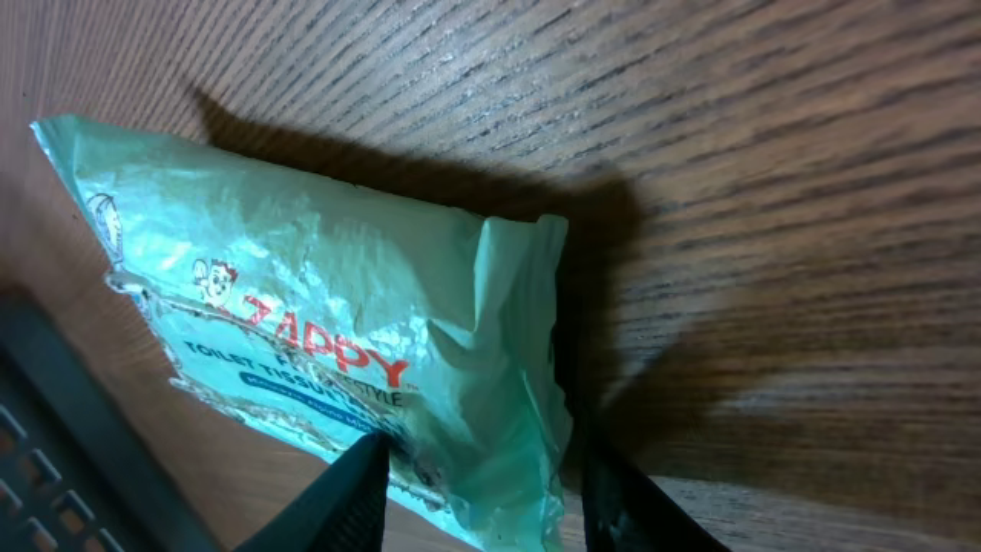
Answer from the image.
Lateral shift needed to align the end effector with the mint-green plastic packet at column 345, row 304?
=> left by 2.0 centimeters
